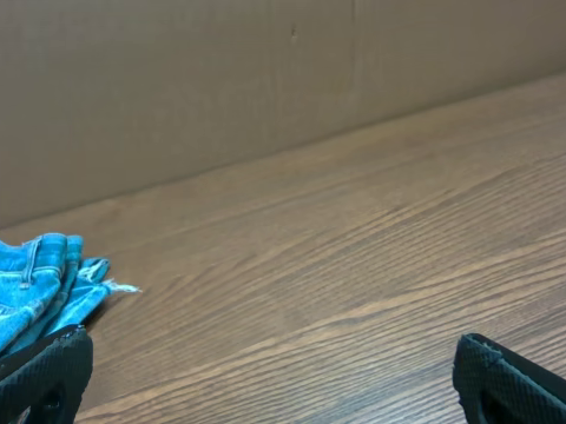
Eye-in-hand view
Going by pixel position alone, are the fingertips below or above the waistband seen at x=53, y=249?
below
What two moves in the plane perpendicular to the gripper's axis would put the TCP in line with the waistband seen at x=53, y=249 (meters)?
left 0.207 m / down 0.114 m
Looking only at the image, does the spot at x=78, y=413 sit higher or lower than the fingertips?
lower
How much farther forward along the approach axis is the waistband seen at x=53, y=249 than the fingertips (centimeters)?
23.1 cm
